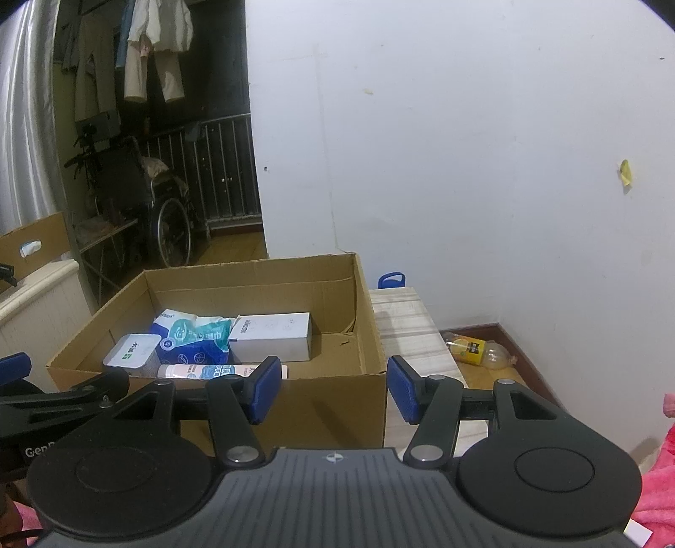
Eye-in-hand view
white carton (x, y) - x=274, y=335
distance from camera to the spot at pixel x=545, y=504 - 4 cm
the spot at pixel x=515, y=208 to the spot at pixel x=434, y=148 straight line - 29 cm
